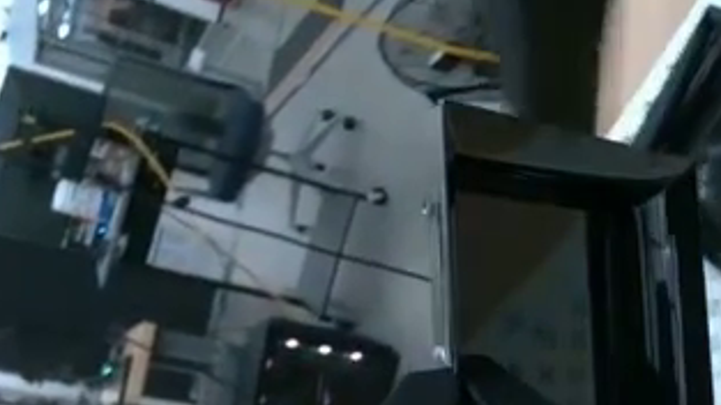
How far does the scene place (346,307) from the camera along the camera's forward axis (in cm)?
333.2

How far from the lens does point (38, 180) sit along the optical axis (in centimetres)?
329.3

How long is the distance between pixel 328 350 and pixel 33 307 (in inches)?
52.69

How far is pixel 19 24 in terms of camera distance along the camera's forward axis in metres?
4.089

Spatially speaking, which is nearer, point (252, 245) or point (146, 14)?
point (252, 245)

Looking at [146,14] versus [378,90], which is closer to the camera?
[378,90]

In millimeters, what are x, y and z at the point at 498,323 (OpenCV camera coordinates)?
(22, 20, 118)

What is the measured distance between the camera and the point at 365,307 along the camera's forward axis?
10.304 feet

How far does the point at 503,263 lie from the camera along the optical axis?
4.74 inches

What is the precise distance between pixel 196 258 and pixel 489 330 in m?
3.453

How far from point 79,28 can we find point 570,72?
15.116ft

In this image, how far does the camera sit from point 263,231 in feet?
11.910

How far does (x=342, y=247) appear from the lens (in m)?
3.556

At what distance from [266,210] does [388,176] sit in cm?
68.0

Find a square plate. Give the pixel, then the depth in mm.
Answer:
(579,327), 122 mm

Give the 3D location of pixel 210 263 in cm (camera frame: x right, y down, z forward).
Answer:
(-69.6, 28.8, 348.1)

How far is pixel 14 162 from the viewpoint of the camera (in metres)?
3.302

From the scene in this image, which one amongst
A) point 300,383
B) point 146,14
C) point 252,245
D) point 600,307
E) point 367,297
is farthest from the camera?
point 146,14
